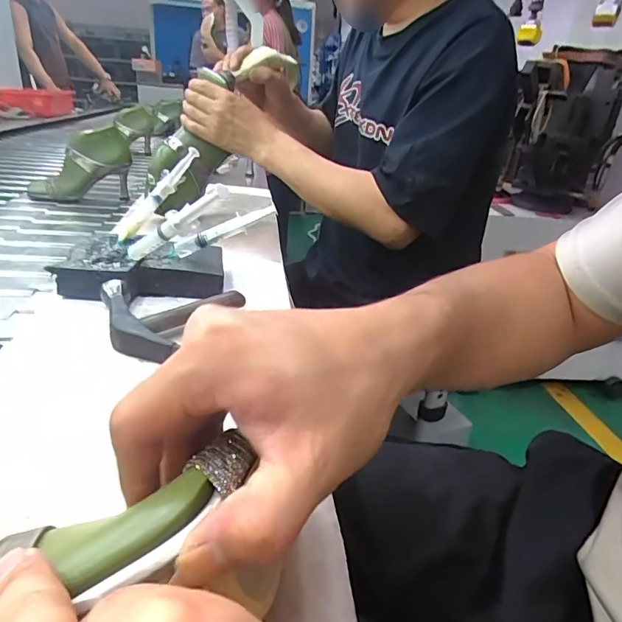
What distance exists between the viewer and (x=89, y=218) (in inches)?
37.62

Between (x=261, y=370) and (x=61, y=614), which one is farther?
(x=261, y=370)

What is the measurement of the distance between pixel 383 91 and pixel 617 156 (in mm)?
1068

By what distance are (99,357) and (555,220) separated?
1552mm

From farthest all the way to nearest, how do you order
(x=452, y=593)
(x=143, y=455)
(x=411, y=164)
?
1. (x=411, y=164)
2. (x=452, y=593)
3. (x=143, y=455)

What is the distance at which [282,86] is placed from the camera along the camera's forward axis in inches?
31.22

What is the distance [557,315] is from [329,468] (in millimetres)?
259

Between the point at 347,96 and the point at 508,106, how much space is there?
310mm

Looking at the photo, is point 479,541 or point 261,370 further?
point 479,541

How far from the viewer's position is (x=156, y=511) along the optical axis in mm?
175

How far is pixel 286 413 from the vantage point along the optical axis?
6.80 inches

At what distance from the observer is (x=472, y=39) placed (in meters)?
0.621

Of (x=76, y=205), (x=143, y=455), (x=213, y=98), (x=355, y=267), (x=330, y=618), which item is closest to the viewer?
(x=143, y=455)

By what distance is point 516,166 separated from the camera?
4.947 feet

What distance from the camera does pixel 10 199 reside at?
3.371 feet

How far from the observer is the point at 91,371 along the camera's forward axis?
16.19 inches

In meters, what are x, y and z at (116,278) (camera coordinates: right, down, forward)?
(-0.196, -0.032, 0.470)

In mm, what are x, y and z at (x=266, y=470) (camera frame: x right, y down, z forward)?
(-16, 57, 166)

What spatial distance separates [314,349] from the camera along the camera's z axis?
0.610 ft

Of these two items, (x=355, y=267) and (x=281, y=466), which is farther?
(x=355, y=267)

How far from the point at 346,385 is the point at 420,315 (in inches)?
2.61

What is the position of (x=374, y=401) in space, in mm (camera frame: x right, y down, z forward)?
(26, 37, 190)

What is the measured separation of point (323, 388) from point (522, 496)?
0.297 meters
